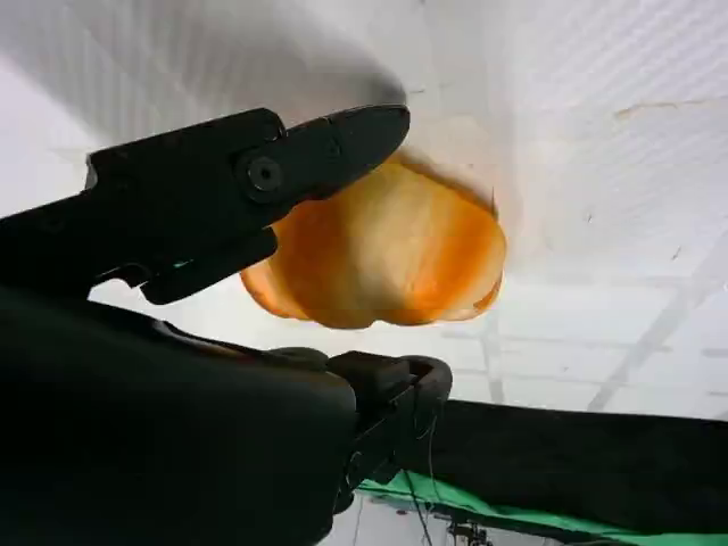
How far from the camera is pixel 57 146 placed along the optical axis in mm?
168

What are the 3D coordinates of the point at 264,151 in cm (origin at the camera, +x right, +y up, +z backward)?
(-1.8, 2.3, -8.1)

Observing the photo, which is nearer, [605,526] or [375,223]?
[375,223]

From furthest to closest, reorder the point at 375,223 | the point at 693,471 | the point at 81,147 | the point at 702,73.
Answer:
the point at 693,471, the point at 81,147, the point at 375,223, the point at 702,73

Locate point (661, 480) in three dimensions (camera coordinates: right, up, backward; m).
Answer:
(0.424, -0.291, -0.630)

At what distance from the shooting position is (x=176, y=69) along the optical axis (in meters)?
0.127

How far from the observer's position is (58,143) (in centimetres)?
16.7

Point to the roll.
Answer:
(381, 249)

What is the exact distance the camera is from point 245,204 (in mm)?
81

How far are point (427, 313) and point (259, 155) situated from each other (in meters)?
0.087

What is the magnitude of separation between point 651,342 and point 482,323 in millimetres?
95

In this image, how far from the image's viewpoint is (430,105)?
12.5 centimetres

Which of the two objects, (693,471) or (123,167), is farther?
(693,471)

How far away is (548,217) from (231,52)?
119mm

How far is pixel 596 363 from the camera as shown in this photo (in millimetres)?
303

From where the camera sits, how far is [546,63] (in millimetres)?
107

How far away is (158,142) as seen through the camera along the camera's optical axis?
2.76 inches

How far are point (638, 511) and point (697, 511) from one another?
7.5cm
